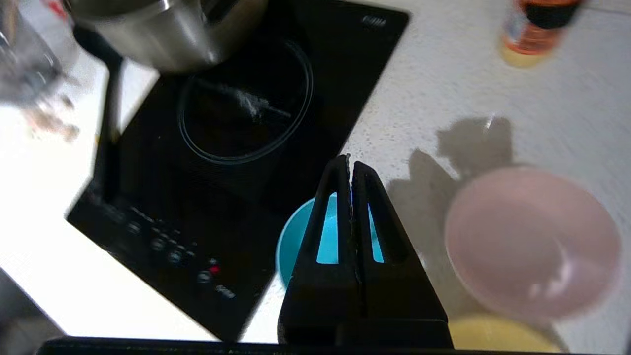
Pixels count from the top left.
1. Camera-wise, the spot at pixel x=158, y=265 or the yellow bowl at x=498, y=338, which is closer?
the yellow bowl at x=498, y=338
